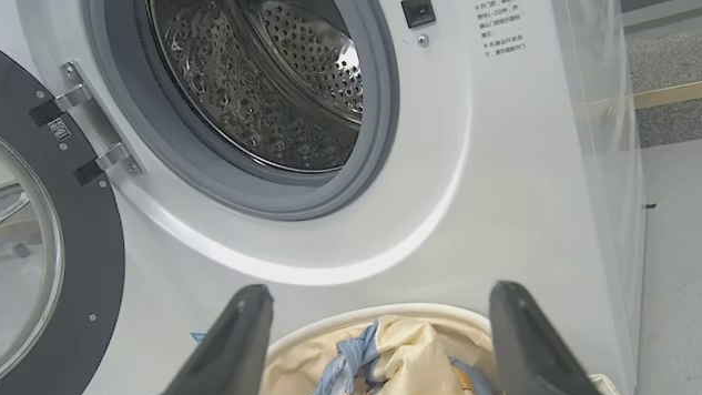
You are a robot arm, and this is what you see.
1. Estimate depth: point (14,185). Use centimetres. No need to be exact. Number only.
57
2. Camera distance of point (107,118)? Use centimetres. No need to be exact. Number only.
65
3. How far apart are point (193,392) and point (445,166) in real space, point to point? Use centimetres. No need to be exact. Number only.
43
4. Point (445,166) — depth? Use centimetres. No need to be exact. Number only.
50
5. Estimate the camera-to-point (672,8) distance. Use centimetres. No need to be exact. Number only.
117
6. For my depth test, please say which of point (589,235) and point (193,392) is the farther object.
point (589,235)
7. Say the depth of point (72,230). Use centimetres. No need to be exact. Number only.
61
